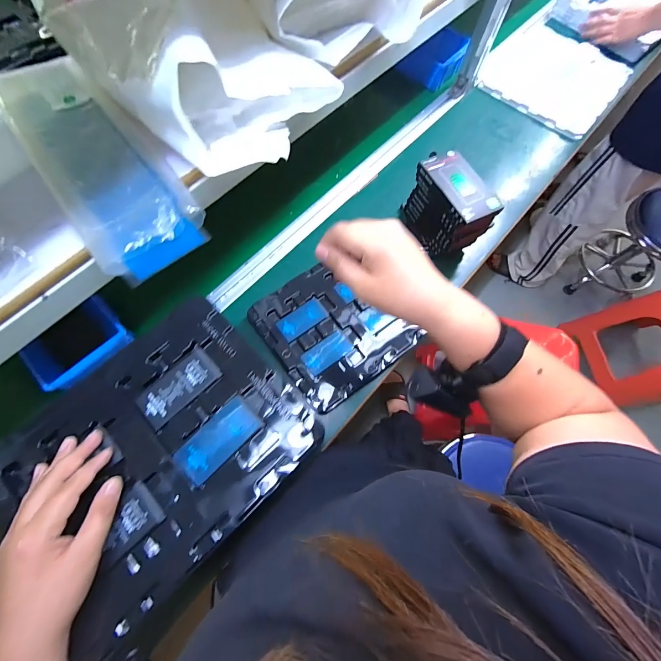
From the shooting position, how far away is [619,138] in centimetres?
90.1

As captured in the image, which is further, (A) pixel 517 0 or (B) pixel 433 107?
(A) pixel 517 0

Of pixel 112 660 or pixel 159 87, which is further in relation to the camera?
pixel 159 87

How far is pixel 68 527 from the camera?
263 millimetres

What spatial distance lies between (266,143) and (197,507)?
1.434 ft

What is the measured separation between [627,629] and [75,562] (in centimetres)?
34.9

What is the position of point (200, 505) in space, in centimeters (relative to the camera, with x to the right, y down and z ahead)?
(-12.5, 16.8, 30.2)

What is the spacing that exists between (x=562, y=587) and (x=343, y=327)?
43.4 cm

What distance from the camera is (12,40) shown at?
1.731 feet

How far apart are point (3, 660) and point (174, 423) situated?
0.183m

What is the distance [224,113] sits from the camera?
404mm

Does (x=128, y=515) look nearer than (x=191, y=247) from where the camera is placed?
Yes

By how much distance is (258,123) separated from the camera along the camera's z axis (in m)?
0.414

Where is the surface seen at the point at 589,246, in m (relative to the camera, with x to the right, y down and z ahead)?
(1.292, -0.422, 1.574)

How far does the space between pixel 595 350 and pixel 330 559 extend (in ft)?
4.887

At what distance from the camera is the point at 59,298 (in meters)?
0.358

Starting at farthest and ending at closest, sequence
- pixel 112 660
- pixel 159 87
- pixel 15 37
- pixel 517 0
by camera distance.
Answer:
1. pixel 517 0
2. pixel 15 37
3. pixel 159 87
4. pixel 112 660

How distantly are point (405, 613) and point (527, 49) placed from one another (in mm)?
1385

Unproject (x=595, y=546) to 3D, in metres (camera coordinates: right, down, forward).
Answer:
(0.122, 0.099, 0.145)

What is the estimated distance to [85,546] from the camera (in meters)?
0.259

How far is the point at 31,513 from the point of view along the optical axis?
25.6 centimetres

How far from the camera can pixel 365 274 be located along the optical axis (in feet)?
0.859

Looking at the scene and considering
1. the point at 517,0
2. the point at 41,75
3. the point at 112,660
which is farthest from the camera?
the point at 517,0
